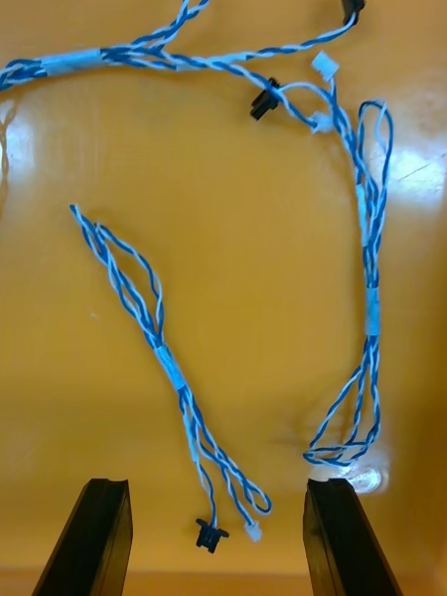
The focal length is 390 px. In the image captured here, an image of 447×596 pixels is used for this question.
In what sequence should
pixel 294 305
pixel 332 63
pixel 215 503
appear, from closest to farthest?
pixel 332 63 → pixel 294 305 → pixel 215 503

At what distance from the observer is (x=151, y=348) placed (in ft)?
0.502

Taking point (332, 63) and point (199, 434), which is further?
point (199, 434)

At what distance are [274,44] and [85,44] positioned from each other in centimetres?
6.2

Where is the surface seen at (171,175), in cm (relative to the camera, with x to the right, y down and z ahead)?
(-1.8, -4.3, 13.8)

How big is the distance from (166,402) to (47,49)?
0.133 metres

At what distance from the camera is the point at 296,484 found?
172mm

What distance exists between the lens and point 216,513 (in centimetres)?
17.4

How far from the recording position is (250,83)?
0.435 feet

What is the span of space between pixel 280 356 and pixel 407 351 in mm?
52

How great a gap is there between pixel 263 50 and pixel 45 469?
181 millimetres

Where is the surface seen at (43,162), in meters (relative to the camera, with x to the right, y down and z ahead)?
(-0.063, -0.047, 0.135)

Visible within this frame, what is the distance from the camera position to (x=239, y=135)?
0.447 ft

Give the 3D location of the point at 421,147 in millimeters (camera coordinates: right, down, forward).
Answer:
(70, -53, 139)

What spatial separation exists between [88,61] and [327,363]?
0.137 meters

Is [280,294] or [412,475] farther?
[412,475]

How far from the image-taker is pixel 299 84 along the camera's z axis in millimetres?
130

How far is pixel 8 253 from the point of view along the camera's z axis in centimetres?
14.2

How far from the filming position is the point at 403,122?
0.449 feet

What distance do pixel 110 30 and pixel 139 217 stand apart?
0.199ft

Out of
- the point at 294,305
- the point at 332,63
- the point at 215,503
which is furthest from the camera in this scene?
the point at 215,503

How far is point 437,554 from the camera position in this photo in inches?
7.34

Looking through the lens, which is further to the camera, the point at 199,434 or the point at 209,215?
the point at 199,434
